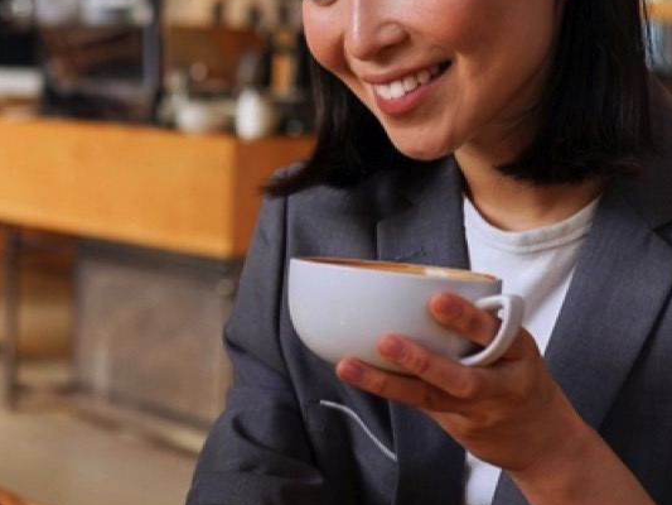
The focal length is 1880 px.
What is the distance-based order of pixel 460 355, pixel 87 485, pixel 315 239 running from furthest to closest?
pixel 87 485
pixel 315 239
pixel 460 355

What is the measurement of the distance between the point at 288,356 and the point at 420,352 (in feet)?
1.51

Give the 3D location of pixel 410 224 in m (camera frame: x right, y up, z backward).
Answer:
(0.05, 0.02, -1.33)

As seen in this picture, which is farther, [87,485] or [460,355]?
[87,485]

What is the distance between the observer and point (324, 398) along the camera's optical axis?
1.28m

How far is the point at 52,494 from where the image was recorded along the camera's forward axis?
4.68 meters

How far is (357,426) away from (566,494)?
271mm

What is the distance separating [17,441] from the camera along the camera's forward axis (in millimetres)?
5419

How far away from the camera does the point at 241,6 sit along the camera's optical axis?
17.6ft

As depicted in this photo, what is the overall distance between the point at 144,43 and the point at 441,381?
4763mm

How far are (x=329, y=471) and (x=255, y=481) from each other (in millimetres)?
104

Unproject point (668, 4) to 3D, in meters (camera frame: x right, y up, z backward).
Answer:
(1.27, 0.95, -7.47)

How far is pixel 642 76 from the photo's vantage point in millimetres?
1262

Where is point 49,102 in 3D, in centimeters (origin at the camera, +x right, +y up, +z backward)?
(-92, 48, -600)

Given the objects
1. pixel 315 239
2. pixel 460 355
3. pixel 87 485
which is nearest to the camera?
pixel 460 355

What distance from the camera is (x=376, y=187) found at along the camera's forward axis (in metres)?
1.37

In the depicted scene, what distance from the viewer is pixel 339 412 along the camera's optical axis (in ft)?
4.20

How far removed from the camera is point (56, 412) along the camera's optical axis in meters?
5.92

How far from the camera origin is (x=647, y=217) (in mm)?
1226

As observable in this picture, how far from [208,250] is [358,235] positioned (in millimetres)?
3708

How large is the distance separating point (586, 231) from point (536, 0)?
176 millimetres

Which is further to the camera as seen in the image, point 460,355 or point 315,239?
point 315,239
